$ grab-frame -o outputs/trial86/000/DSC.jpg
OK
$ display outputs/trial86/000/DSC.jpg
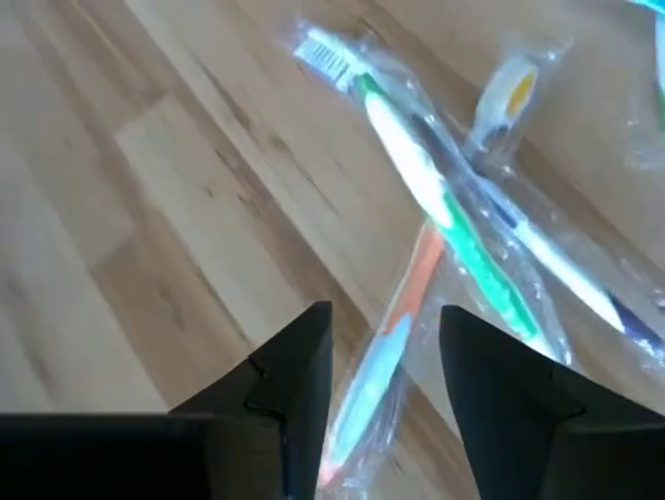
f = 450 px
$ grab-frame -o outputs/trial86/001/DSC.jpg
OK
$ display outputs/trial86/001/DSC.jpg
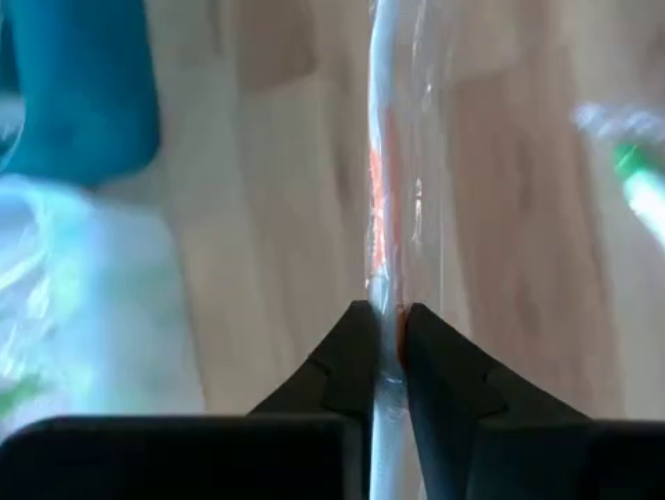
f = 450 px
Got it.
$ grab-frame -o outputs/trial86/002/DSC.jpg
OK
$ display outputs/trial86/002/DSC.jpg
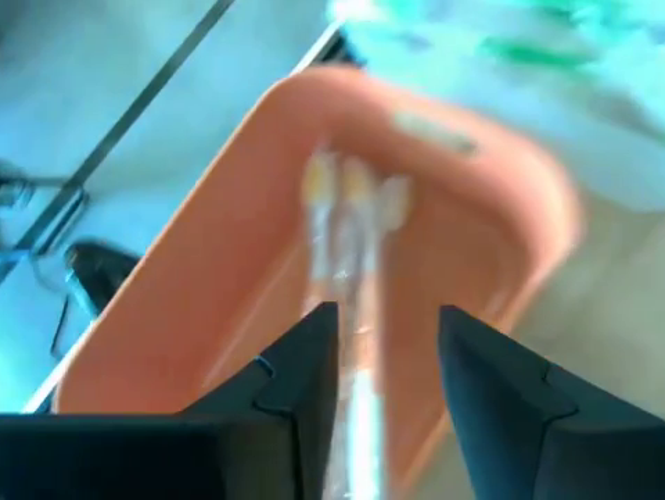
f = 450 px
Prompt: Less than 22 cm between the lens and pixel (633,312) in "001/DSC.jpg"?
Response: yes

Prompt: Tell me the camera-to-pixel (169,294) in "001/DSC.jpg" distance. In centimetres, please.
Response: 20.5

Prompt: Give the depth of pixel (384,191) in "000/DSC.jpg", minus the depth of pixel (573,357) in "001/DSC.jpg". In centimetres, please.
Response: 5.3

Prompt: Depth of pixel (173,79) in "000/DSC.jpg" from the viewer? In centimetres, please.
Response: 23.0

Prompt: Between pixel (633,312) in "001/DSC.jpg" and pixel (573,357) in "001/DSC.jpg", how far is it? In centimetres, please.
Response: 2.3

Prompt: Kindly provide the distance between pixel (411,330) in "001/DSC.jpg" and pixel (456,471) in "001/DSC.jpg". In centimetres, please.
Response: 2.9

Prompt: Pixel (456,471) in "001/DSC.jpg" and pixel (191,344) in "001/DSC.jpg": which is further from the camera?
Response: pixel (191,344) in "001/DSC.jpg"

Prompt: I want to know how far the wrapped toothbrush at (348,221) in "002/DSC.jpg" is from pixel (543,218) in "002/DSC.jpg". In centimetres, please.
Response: 9.8

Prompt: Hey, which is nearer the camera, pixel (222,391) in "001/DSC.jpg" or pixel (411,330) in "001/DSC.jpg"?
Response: pixel (411,330) in "001/DSC.jpg"

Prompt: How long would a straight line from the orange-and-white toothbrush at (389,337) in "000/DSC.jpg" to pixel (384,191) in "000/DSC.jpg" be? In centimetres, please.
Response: 6.3

